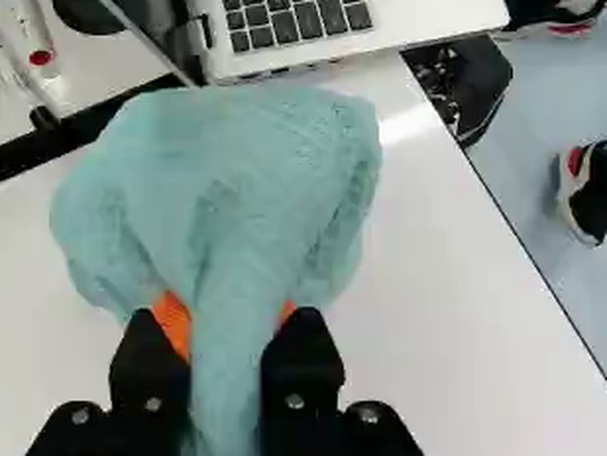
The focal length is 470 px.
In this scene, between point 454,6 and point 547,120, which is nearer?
point 454,6

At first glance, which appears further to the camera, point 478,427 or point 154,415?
point 478,427

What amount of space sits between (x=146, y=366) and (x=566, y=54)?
1.476 metres

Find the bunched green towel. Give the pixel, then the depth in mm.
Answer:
[222,187], 126 mm

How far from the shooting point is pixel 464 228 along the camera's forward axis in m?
0.338

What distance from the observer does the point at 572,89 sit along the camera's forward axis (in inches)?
50.96

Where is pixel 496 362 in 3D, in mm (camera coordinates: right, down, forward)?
(116, 83, 319)

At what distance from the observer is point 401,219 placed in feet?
1.101

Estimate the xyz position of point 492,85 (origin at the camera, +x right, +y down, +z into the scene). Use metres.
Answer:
(0.401, -0.312, 1.102)

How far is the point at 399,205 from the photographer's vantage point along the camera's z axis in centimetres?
33.8

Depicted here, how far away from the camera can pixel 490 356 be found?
0.320 meters

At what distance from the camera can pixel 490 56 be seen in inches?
43.67

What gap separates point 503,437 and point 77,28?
0.410 m

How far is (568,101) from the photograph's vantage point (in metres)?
1.285

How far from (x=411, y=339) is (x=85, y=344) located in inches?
8.32

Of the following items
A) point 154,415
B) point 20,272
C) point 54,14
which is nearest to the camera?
point 154,415

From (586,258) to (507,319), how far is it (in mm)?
994

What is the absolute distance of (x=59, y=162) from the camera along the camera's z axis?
322 millimetres
